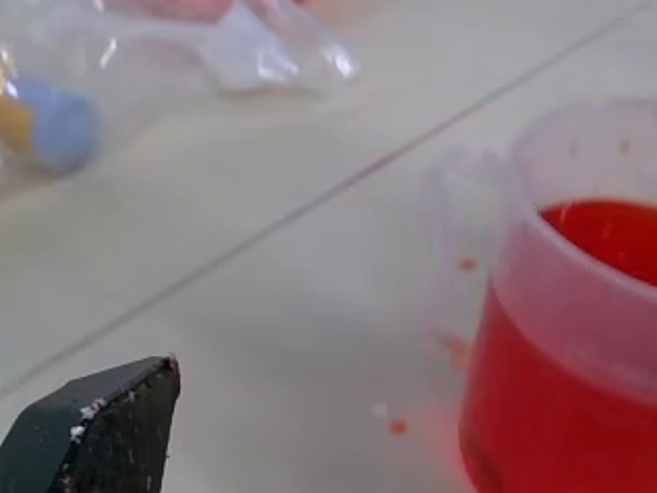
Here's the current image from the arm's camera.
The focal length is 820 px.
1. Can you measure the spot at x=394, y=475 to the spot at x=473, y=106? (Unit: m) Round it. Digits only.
0.25
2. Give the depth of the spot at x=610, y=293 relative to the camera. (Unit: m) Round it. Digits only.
0.18
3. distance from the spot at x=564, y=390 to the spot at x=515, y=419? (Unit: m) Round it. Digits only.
0.02
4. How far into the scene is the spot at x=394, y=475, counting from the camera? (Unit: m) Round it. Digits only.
0.26
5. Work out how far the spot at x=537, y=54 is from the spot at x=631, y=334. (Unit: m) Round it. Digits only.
0.36
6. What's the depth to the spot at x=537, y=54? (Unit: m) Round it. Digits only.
0.51
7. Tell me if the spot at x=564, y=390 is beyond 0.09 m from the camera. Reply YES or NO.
YES
